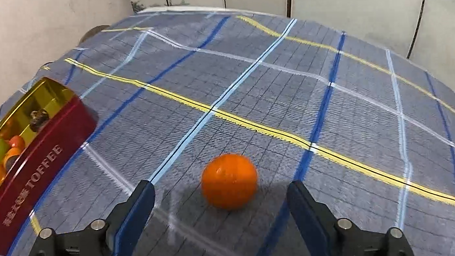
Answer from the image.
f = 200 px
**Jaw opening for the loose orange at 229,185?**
3.7 centimeters

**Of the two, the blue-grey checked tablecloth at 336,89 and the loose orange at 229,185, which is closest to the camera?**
The loose orange

